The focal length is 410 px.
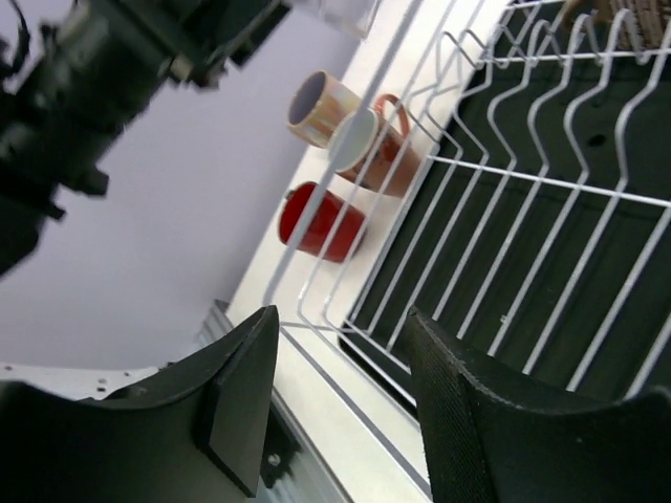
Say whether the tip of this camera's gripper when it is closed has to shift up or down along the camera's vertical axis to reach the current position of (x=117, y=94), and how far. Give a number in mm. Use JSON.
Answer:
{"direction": "up", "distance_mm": 112}

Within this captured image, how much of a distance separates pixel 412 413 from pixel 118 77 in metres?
0.32

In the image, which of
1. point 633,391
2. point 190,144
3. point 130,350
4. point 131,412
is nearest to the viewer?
point 131,412

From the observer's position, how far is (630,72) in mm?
311

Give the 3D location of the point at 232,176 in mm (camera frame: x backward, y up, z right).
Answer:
(-743, 147, -201)

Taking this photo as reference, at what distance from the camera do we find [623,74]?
31.5 cm

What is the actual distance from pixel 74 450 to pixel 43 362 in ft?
2.65

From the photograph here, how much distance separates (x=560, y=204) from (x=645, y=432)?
1.016 ft

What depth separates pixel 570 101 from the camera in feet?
1.11

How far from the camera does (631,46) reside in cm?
29.7

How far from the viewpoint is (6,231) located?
271 millimetres

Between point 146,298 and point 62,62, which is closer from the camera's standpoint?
point 62,62

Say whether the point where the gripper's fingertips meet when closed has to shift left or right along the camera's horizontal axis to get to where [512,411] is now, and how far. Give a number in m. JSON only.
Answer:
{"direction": "right", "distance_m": 0.027}

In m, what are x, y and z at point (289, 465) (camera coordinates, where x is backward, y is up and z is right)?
(-0.499, -0.253, -0.066)

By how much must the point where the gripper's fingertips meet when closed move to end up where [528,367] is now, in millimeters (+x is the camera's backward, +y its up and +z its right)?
(-139, -59, 132)

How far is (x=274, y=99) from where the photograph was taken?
73.5 centimetres

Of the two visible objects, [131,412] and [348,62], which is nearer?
[131,412]

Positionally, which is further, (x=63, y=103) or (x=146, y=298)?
(x=146, y=298)

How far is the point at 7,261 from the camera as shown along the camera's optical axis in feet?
0.95

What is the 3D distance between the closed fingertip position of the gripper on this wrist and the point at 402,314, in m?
0.24

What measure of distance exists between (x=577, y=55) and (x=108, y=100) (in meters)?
0.35

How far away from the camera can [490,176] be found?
0.36 metres

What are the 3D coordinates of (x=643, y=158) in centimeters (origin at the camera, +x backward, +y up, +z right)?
(-28.2, 6.9, 20.8)

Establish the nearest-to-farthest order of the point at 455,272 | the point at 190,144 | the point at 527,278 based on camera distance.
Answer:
the point at 527,278
the point at 455,272
the point at 190,144

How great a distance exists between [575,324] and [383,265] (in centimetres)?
18.9

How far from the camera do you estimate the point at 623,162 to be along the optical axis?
268mm

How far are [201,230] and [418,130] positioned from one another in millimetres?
427
